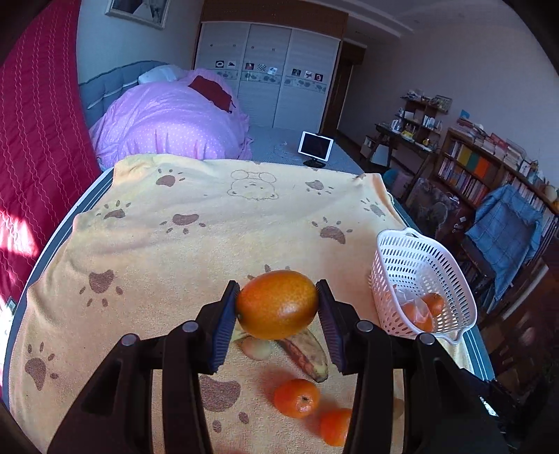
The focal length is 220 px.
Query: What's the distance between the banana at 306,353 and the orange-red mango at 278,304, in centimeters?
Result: Approx. 12.2 centimeters
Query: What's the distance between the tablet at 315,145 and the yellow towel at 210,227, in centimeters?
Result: Approx. 133.4 centimeters
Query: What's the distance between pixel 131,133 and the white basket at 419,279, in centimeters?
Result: Approx. 125.2 centimeters
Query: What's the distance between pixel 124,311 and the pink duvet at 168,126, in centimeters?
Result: Approx. 91.6 centimeters
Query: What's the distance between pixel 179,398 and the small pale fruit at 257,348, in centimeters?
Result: Approx. 16.1 centimeters
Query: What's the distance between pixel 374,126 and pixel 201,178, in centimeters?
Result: Approx. 392.4 centimeters
